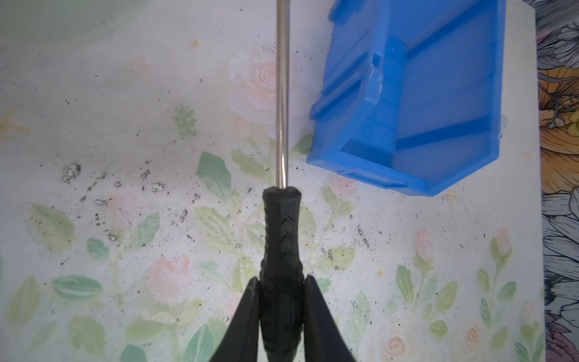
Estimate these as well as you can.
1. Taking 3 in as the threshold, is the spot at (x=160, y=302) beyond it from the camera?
Yes
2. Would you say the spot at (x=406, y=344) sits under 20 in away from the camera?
Yes
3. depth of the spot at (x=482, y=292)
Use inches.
13.1 in
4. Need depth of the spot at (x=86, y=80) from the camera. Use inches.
7.6 in
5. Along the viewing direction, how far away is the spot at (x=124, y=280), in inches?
7.5 in
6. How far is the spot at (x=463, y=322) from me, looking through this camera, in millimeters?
314 mm
